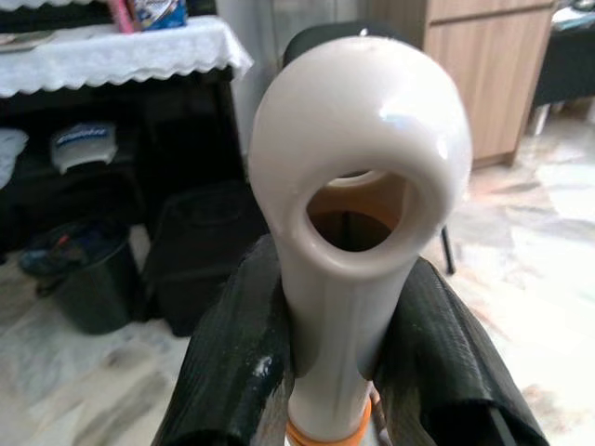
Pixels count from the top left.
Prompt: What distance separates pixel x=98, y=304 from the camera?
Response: 101.4 centimeters

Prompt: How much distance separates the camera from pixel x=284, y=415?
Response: 6.7 centimeters

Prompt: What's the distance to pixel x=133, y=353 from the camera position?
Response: 102.3 centimeters

